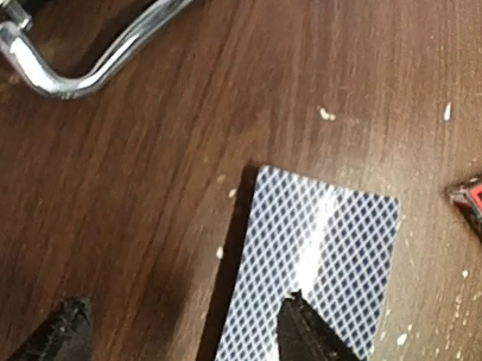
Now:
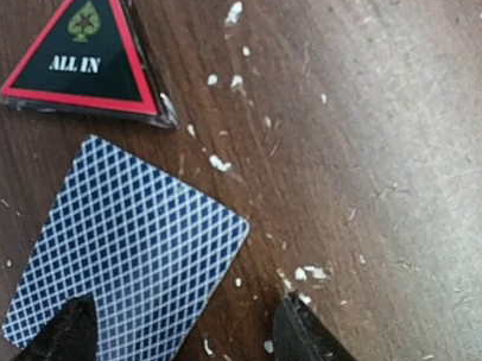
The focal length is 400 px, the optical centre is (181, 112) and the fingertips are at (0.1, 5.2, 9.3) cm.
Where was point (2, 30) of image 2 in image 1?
[459, 126]
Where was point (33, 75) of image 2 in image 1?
out of view
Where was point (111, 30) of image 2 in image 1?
out of view
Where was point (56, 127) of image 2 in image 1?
[465, 235]
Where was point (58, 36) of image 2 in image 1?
out of view
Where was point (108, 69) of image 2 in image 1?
out of view
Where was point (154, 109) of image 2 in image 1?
out of view
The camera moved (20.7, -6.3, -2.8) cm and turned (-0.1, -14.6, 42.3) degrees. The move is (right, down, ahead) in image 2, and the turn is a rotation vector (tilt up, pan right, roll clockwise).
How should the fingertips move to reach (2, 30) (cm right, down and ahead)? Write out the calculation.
In image 1: (459, 126)
Lens distortion: too large to triangulate
Depth by eye ≈ 15.0 cm
Right of the camera ≈ -7.3 cm
Down from the camera ≈ -3.4 cm
From the fingertips = (right, down, depth) - fingertips = (-7.3, -3.4, 15.0) - (0.1, 5.2, 9.3) = (-7.4, -8.6, 5.7) cm
Between the fingers? no
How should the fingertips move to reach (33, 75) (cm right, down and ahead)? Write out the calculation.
In image 1: out of view, so can't triangulate
Depth by eye ≈ 12.9 cm
Right of the camera ≈ -5.0 cm
Down from the camera ≈ -1.3 cm
From the fingertips = (right, down, depth) - fingertips = (-5.0, -1.3, 12.9) - (0.1, 5.2, 9.3) = (-5.1, -6.5, 3.6) cm
Between the fingers? no
